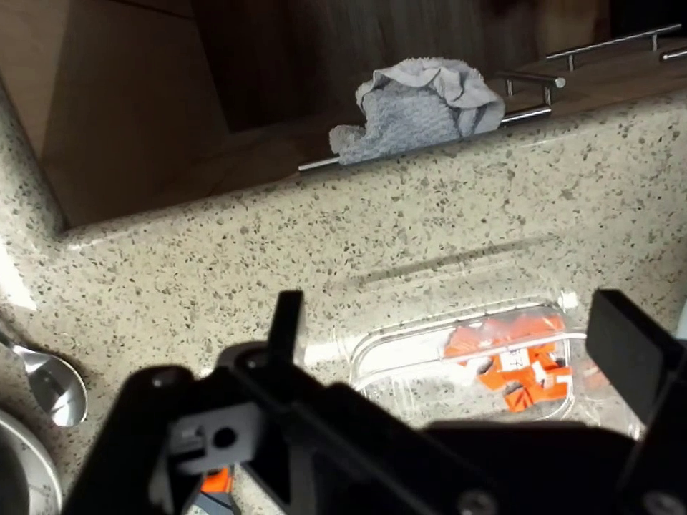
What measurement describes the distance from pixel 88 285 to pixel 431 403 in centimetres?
26.1

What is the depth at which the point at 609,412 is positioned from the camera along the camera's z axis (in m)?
0.41

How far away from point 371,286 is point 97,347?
19.9 cm

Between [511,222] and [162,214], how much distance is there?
0.23 m

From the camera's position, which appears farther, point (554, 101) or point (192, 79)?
point (192, 79)

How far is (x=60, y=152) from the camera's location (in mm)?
426

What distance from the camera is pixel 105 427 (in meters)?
0.10

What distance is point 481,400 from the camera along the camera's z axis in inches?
15.73

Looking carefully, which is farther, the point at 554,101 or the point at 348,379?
the point at 554,101

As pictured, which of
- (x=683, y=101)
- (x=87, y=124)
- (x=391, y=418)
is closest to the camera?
(x=391, y=418)

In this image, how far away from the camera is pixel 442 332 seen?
0.38 meters

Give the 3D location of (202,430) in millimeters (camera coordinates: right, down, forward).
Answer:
(-30, 37, 111)

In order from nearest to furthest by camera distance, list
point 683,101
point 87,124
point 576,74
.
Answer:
point 683,101
point 87,124
point 576,74

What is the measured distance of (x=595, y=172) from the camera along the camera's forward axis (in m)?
0.34

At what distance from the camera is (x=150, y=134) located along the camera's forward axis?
2.104 ft

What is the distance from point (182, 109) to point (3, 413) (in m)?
0.55

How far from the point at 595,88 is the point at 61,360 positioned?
23.57 inches

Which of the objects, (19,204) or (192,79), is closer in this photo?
(19,204)

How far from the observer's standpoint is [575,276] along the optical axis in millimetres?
366

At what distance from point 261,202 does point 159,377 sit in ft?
0.80

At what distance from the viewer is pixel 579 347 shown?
385 millimetres

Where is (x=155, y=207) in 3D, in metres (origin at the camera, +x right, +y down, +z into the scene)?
(-0.130, -0.035, 0.366)

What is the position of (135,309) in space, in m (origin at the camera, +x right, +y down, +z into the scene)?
(-0.144, 0.036, 0.367)
